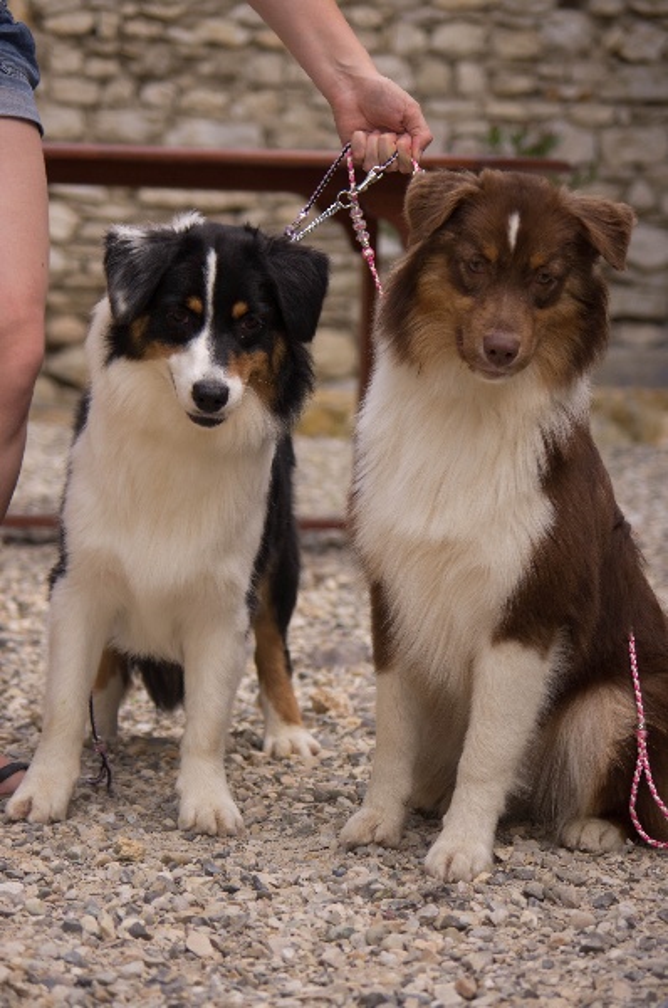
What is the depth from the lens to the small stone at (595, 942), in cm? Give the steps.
Edge pixels: (579, 946), (607, 946)
True size parallel to the image plane ≈ 5.0 cm
Apparent size = 607 - 579 = 28 px
Focal length ≈ 1490 px
Depth = focal length × true size / apparent size = 1490 × 5.0 / 28 = 266.1 cm
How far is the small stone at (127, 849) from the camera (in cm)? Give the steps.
Edge pixels: (113, 850), (145, 850)
True size parallel to the image plane ≈ 6.5 cm
Apparent size = 145 - 113 = 32 px
Depth = focal length × true size / apparent size = 1490 × 6.5 / 32 = 302.7 cm
